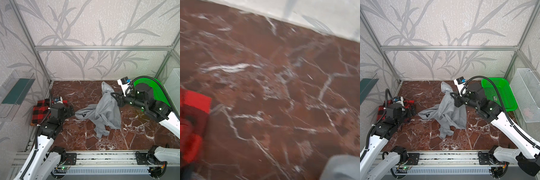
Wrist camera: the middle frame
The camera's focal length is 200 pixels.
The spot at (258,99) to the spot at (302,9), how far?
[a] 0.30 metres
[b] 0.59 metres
a
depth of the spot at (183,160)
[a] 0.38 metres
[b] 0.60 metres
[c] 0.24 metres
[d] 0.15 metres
c
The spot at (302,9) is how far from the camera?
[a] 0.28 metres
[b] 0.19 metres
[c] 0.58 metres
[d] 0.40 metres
c
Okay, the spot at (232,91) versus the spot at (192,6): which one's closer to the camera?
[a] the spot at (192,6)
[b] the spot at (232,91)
b
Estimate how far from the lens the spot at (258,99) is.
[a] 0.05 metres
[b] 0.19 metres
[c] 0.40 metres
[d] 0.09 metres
c
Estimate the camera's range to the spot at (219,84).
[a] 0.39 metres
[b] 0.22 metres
a
